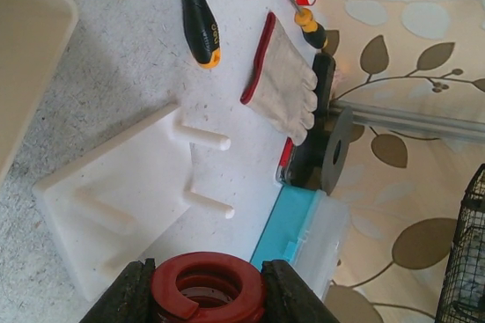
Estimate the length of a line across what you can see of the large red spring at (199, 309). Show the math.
Real size ≈ 2.7 cm
Opposite edges: (150, 309), (265, 309)
Apparent size = 265 - 150 = 115 px
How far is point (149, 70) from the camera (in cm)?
30.9
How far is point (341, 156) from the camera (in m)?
0.796
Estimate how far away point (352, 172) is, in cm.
81.7
